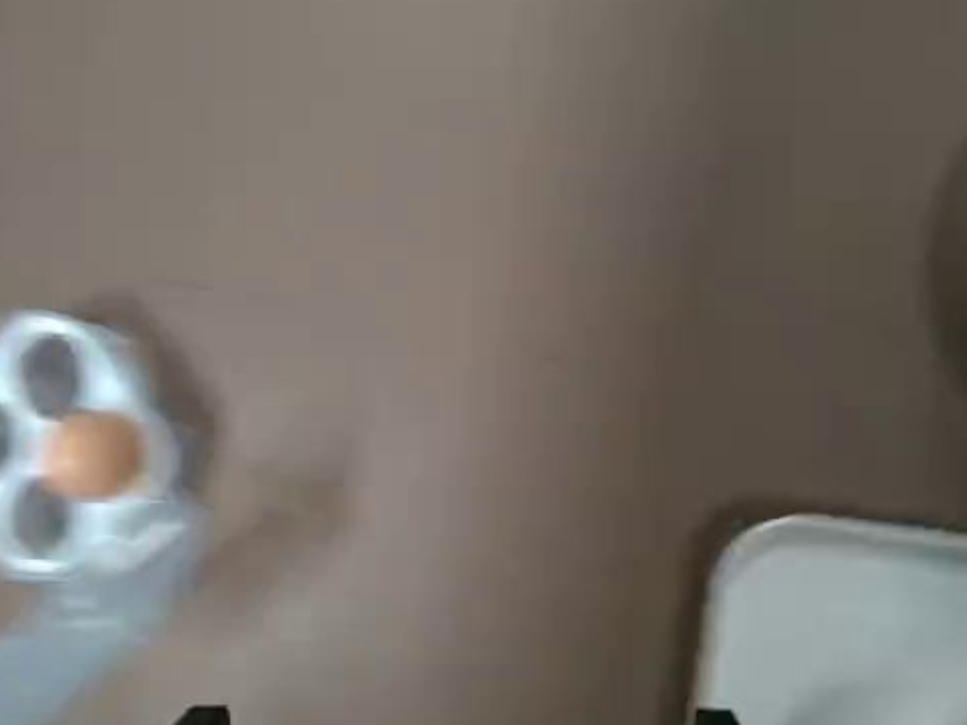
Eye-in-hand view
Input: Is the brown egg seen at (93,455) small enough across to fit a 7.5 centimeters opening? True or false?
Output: true
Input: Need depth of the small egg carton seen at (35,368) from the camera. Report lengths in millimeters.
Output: 373 millimeters
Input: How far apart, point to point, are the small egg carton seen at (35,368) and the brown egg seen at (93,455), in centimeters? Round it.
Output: 8 centimeters
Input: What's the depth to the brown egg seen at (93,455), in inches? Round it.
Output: 13 inches
